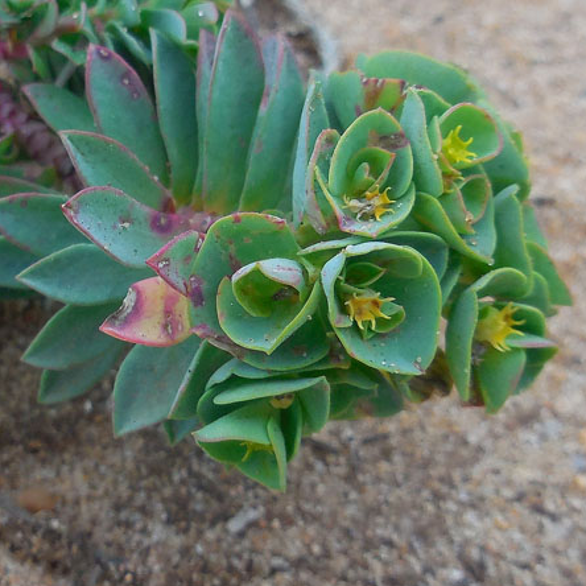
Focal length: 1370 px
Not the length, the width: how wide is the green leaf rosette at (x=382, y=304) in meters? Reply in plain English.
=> I'd say 0.012 meters.
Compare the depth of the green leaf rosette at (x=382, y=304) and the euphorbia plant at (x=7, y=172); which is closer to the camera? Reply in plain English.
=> The closer one is the green leaf rosette.
